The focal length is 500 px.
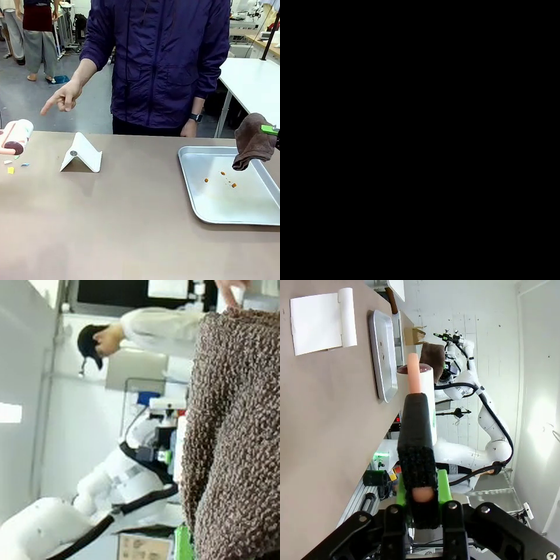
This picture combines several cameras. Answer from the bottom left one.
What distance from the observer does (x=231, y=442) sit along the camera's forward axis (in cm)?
12.8

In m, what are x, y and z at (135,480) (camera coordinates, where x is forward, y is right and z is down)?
(1.031, -0.009, 0.126)

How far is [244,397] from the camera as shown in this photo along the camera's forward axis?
128 millimetres

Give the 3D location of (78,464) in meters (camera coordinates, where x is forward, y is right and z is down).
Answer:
(5.876, -0.736, 0.529)

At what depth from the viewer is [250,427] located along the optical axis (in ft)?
0.41

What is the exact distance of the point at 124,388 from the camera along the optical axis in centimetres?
566.9

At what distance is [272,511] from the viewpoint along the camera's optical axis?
0.377 feet

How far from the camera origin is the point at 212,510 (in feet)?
0.41

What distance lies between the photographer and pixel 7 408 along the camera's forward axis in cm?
472.5

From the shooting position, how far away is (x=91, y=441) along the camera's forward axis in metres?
5.90

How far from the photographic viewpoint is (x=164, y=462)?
3.310 feet

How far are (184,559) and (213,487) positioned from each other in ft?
0.08

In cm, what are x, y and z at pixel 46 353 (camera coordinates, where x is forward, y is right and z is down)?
(594.3, -113.3, -80.5)
